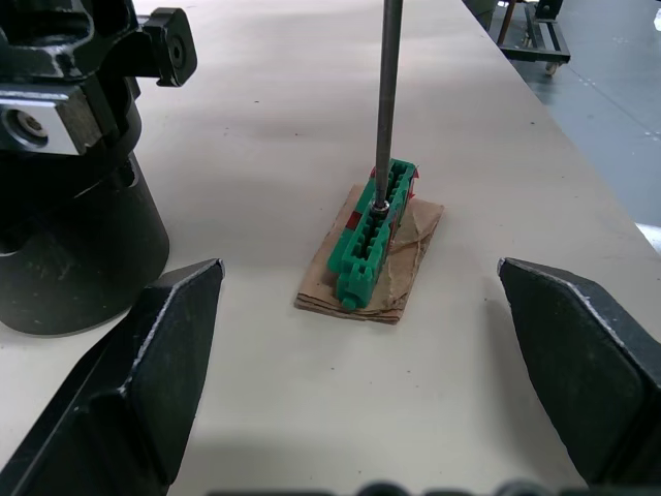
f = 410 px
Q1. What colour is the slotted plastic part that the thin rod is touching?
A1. Green

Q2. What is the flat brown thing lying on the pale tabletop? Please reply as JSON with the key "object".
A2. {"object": "piece of cardboard"}

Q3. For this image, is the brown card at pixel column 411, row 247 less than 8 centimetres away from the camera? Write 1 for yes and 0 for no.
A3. 0

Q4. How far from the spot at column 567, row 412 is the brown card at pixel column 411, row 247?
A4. 5.7 centimetres

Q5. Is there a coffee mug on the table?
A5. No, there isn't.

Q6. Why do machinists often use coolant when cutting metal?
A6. It carries away heat and reduces friction, which helps the cutting tool last longer.

